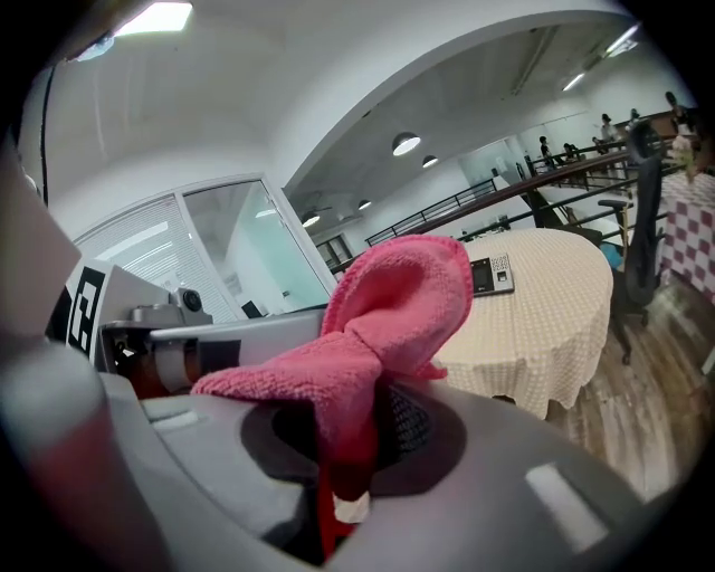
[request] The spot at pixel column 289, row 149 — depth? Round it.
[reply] About 1.5 metres
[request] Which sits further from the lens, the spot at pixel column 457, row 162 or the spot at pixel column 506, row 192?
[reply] The spot at pixel column 457, row 162
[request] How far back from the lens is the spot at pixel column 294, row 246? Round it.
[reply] About 1.8 metres
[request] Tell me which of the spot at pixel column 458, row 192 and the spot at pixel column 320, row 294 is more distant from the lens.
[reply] The spot at pixel column 458, row 192
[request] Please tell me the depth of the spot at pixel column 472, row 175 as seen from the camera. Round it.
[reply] About 4.8 metres
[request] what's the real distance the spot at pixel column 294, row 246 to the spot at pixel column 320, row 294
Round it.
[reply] About 0.6 metres
